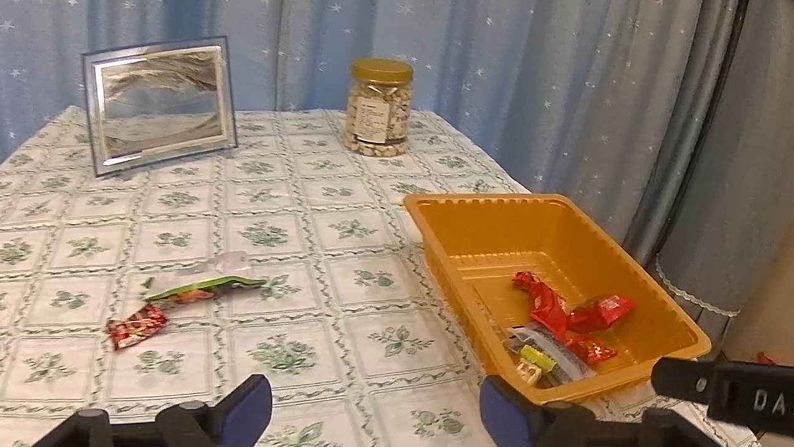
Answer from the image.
Query: In the image, going from the green packet to the gold-lidded jar, is the direction up or down?
Result: up
Query: To bring the small red snack wrapper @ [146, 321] to the gold-lidded jar, is the motion to the right or to the left in the image?
Result: right
Query: With the gold-lidded jar as the goal, is the required motion of the green packet to the left or to the right in the image?
Result: right
Query: Is the width of the gold-lidded jar over 1.8 in?
Result: yes
Query: Compared with the gold-lidded jar, is the small red snack wrapper closer to the camera or farther from it?
Result: closer
Query: Please state whether the small red snack wrapper is down or up from the gold-lidded jar in the image frame.
Result: down
Query: When the green packet is the comparison point, does the gold-lidded jar sit farther from the camera or closer to it?
Result: farther
